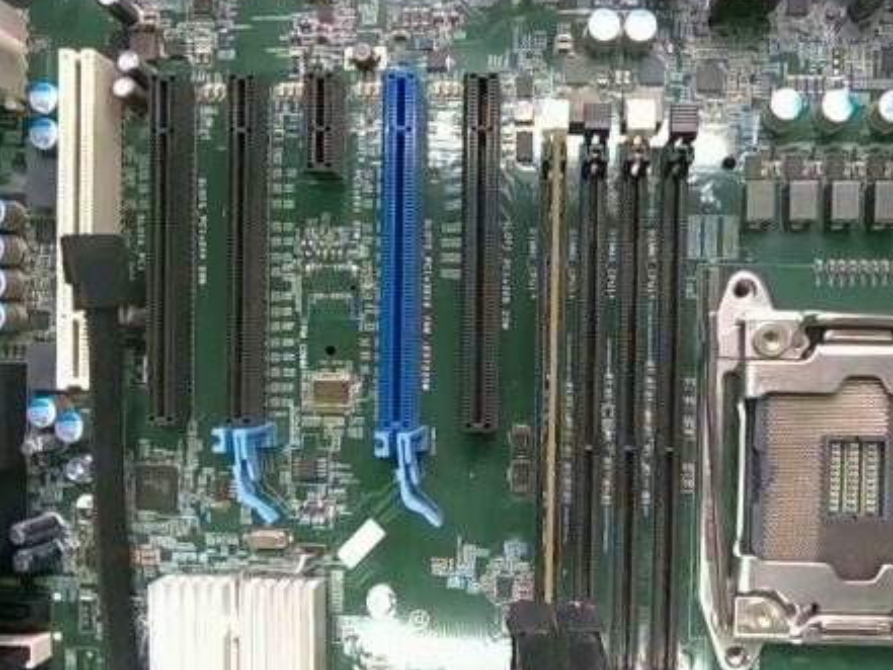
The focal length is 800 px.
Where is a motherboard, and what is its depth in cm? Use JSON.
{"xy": [586, 245], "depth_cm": 20.3}
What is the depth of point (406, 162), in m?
0.201
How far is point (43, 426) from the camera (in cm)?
20.9
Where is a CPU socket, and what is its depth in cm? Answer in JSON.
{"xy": [855, 428], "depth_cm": 20.0}
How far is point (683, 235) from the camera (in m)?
0.202
